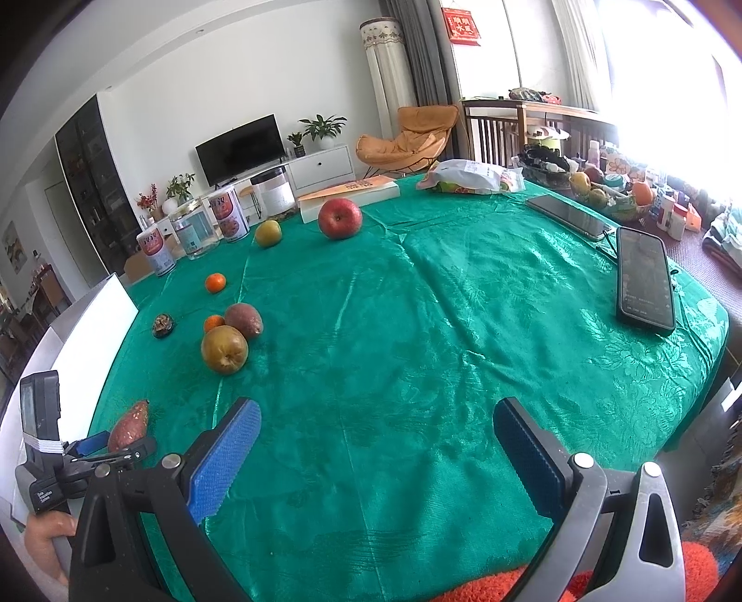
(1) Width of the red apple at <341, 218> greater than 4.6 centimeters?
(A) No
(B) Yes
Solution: (B)
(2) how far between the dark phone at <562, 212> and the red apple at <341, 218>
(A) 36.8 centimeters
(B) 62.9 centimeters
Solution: (A)
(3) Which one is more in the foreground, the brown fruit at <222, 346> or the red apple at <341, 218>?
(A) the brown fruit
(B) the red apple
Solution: (A)
